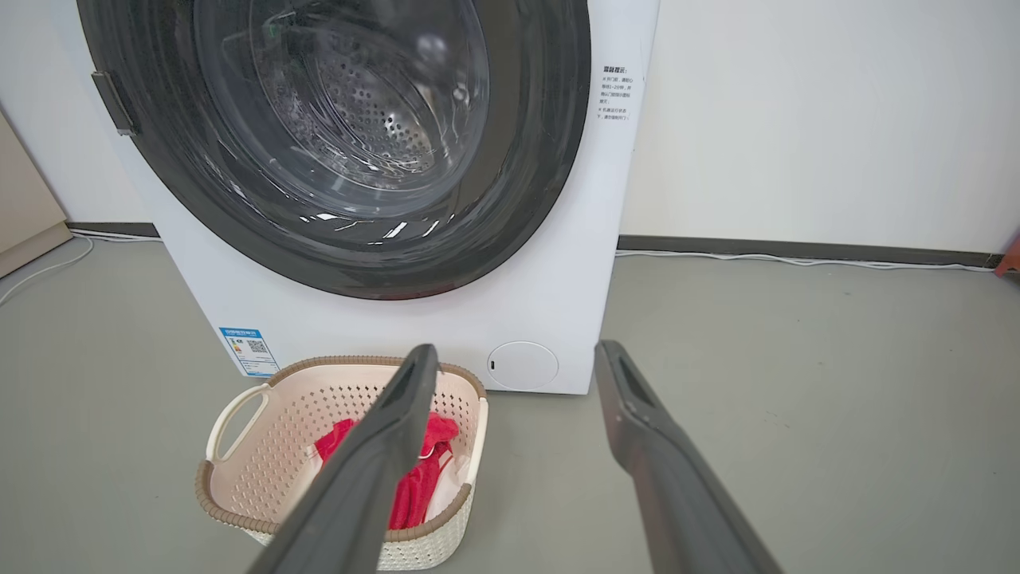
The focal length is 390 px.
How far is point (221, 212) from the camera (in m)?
0.492
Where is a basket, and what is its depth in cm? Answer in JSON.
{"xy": [253, 479], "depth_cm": 48.9}
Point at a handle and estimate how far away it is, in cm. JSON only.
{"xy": [256, 391], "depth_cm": 51.2}
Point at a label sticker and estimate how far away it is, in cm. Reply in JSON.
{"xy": [617, 82], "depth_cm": 39.0}
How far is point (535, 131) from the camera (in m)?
0.415
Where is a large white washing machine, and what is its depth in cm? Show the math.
Position in the image: (373, 146)
Edges: (143, 196), (623, 196)
Apparent size = 623 − 143 = 480 px
True size ≈ 61.8 cm
Distance = focal length × true size ÷ apparent size = 390 × 61.8 ÷ 480 = 50.2 cm
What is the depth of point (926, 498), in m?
0.505
